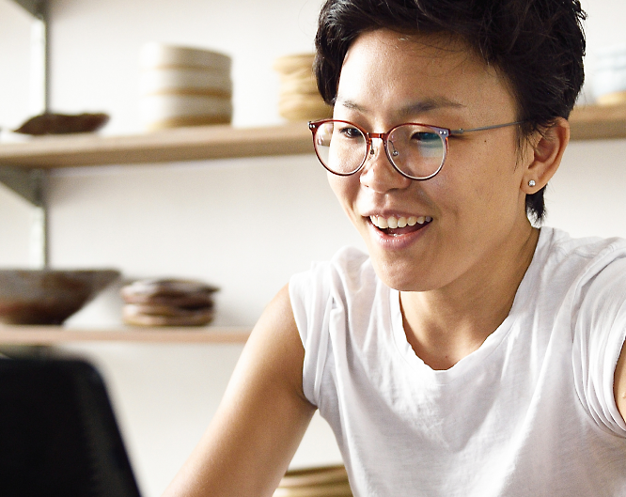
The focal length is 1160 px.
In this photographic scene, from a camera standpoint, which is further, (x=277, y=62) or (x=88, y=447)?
(x=277, y=62)

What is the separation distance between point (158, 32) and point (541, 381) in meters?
1.58

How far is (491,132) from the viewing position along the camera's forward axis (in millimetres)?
1050

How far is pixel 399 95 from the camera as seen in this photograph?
1020mm

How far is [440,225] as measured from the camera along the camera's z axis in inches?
41.7

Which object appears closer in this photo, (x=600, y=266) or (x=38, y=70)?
(x=600, y=266)

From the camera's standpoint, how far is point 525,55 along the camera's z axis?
106cm

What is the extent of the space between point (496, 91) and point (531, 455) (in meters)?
0.34

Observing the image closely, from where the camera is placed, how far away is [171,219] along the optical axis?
242cm

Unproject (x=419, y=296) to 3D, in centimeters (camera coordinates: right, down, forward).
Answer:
(11, 5, 117)

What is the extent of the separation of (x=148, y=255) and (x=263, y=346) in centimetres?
123

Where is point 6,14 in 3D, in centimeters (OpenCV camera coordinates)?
(-63, -48, 258)

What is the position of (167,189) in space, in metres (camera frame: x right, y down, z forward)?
(-0.29, -0.12, 2.43)

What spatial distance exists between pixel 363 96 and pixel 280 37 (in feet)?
4.34

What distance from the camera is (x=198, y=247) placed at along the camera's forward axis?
239cm

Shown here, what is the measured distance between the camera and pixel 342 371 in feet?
3.93

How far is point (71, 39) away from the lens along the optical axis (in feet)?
8.33

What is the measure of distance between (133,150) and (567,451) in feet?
4.30

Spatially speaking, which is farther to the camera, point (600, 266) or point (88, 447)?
point (600, 266)

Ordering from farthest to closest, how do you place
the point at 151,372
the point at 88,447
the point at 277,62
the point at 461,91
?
the point at 151,372, the point at 277,62, the point at 461,91, the point at 88,447

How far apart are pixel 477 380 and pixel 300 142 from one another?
3.47 ft

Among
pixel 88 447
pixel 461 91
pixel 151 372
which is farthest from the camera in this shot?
pixel 151 372

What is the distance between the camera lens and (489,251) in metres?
1.12
